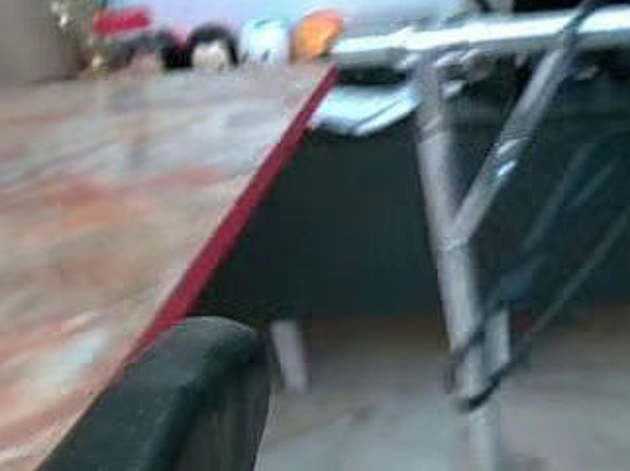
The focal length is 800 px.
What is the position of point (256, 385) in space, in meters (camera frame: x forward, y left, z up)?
(0.099, 0.007, -0.019)

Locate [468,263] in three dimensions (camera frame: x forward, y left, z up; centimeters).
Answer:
(55.2, -10.7, -2.0)

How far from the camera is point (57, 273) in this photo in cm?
47.7

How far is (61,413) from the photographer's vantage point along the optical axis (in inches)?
13.76

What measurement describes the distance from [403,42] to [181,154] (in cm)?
23.1

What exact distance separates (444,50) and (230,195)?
0.572ft

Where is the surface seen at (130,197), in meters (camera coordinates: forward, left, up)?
(0.579, 0.125, 0.025)

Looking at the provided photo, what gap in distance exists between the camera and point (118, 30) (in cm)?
139.0

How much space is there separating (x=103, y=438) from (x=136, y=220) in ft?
1.562

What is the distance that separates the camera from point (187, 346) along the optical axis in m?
0.090

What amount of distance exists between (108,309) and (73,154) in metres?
0.300

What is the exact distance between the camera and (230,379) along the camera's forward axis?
0.087 m

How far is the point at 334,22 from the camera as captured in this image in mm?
1433

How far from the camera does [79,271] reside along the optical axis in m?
0.475

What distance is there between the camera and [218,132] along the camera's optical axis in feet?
2.293

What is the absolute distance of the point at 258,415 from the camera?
10.1 cm
